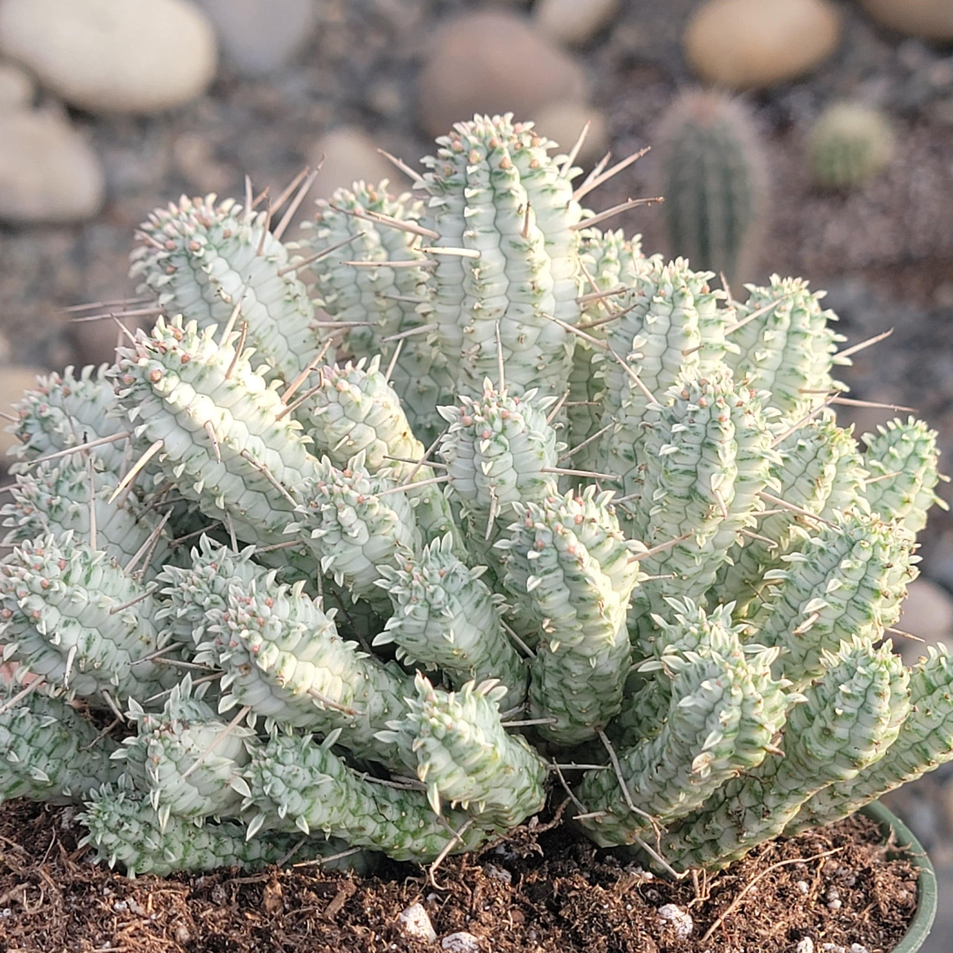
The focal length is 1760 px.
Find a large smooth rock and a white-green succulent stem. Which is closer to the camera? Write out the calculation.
Large smooth rock: pixel (494, 70), depth ~ 116.8 cm
White-green succulent stem: pixel (185, 842), depth ~ 42.3 cm
Comparison: 42.3 < 116.8
Closer to the camera: white-green succulent stem
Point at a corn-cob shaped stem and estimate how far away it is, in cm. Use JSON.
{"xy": [502, 255], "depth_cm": 42.8}
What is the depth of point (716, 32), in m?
1.181
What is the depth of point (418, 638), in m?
0.409
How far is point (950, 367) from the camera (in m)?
0.969
